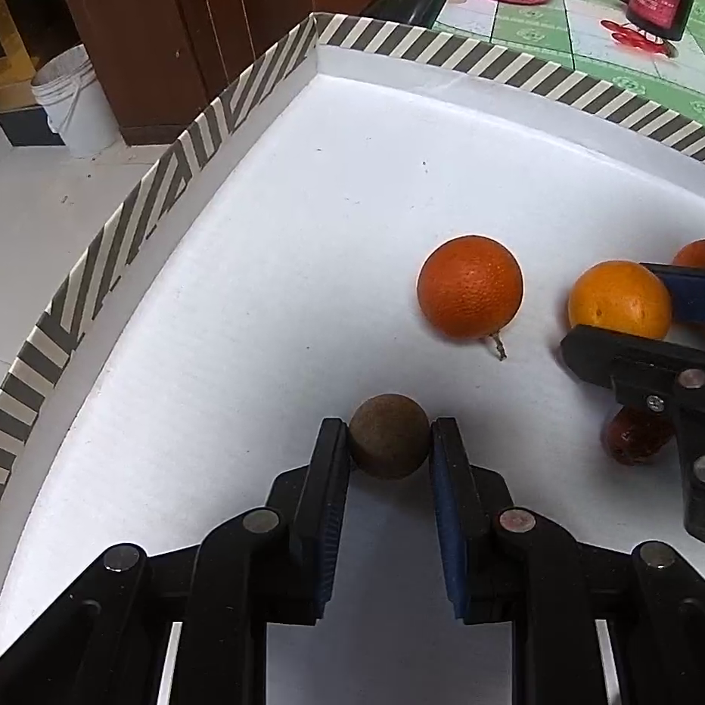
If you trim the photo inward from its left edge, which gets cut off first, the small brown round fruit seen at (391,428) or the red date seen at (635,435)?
the small brown round fruit
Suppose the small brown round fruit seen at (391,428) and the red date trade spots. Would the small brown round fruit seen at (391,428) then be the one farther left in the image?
no
